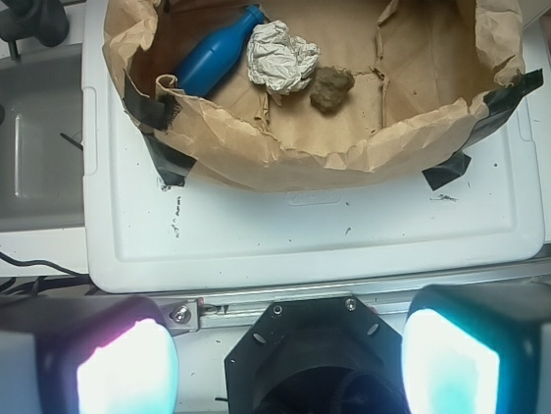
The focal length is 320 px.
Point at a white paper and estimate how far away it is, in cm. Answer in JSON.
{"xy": [281, 55], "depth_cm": 25.5}
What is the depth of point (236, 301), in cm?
28.4
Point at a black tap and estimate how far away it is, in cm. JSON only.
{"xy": [24, 11], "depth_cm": 27.4}
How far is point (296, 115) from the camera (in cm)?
29.2
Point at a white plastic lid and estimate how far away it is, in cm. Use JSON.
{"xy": [302, 237], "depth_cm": 28.3}
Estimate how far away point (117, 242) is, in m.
0.289
